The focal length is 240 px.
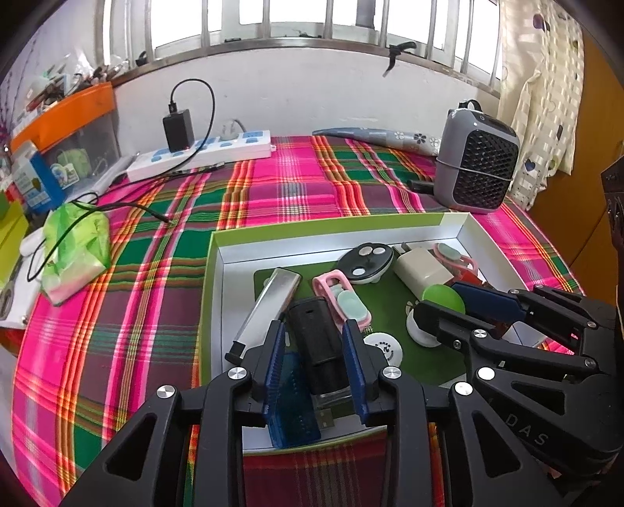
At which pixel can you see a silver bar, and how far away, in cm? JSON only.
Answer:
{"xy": [269, 304], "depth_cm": 15.6}

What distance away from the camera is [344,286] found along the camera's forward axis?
15.6cm

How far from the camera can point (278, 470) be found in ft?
0.312

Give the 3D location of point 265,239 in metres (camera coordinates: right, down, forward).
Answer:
(-0.035, -0.020, 0.181)

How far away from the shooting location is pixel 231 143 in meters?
0.329

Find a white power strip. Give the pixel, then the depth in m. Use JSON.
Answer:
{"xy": [203, 153], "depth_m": 0.312}

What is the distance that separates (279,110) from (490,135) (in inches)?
18.12

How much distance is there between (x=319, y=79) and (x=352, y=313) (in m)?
0.545

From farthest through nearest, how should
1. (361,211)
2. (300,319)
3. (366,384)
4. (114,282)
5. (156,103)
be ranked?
(156,103) > (361,211) > (114,282) > (300,319) > (366,384)

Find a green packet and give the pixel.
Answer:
[73, 250]

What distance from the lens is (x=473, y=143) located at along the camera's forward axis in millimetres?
193

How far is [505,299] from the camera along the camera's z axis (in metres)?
0.113

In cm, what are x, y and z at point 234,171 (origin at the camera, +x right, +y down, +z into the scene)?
(-10.7, -13.2, 30.8)

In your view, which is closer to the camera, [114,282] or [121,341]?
[121,341]

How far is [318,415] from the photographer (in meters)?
0.109

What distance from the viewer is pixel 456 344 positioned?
0.325 feet

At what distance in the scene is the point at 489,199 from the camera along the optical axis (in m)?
0.236

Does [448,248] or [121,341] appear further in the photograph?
[448,248]

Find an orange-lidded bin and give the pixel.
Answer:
(66, 117)

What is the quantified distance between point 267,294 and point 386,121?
589 millimetres

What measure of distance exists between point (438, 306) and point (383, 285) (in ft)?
0.210
